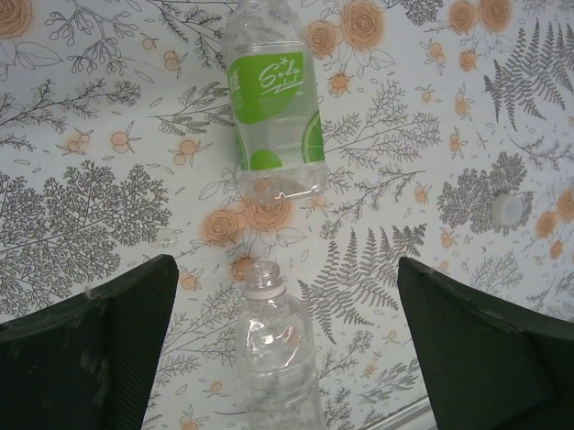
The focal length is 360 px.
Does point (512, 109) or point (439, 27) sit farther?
point (512, 109)

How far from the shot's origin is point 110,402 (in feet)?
0.313

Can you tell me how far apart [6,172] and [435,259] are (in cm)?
37.0

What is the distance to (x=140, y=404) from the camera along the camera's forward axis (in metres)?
0.114

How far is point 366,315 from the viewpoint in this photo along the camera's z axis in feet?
1.142

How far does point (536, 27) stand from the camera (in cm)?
36.6

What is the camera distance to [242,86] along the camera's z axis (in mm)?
230

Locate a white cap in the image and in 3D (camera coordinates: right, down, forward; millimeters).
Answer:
[506, 210], at (226, -5, 369)

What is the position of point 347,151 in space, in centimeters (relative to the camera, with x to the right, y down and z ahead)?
(5.3, -5.5, 31.7)

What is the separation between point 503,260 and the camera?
39.8 cm

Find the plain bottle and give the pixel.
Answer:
[277, 355]

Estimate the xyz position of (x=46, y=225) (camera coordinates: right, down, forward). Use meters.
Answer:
(-0.170, 0.007, 0.249)

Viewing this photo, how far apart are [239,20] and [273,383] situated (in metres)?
0.279

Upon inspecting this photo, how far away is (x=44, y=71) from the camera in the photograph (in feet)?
0.773

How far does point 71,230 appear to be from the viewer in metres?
0.254

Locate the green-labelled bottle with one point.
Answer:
(272,98)

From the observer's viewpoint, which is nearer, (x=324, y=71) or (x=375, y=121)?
(x=324, y=71)

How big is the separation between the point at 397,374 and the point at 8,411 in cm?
37.2

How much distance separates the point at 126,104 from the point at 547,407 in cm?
27.4

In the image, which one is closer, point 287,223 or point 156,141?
point 156,141
